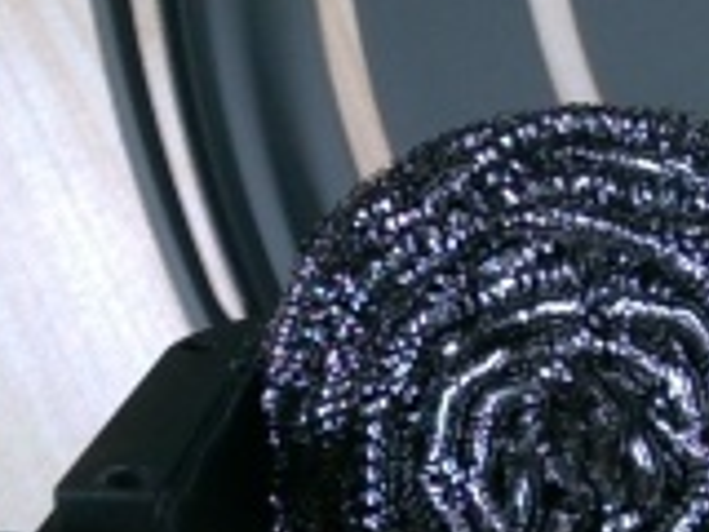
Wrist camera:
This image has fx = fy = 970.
Between pixel (x=117, y=19) and the steel wool scourer near (x=569, y=427), which is nearer the lens? the steel wool scourer near (x=569, y=427)
